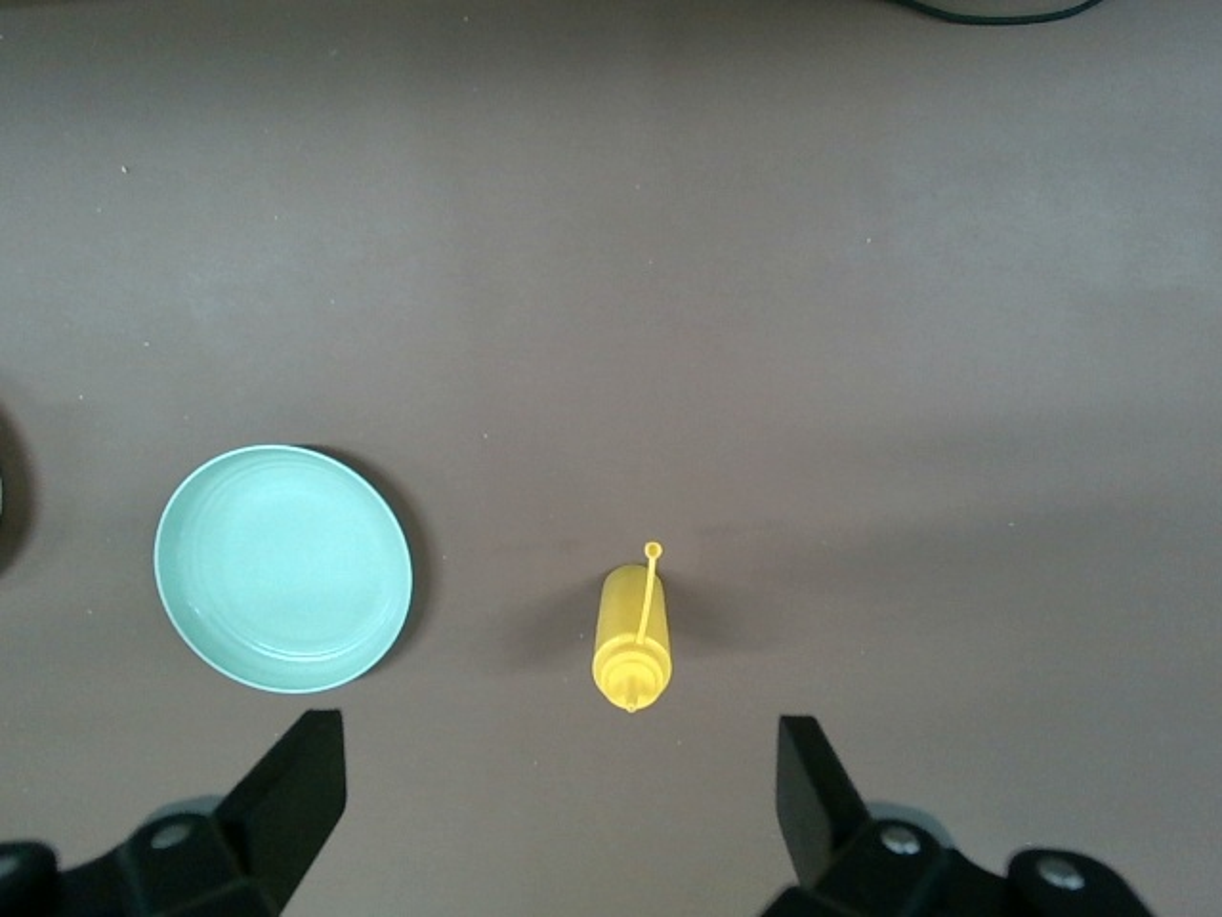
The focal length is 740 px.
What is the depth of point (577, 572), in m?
0.581
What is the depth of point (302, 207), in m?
0.535
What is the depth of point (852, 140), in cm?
52.0
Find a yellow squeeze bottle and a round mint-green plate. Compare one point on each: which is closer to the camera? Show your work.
Yellow squeeze bottle: pixel (634, 639), depth: about 42.9 cm
Round mint-green plate: pixel (281, 562), depth: about 57.8 cm
Depths: 42.9 < 57.8
Answer: yellow squeeze bottle
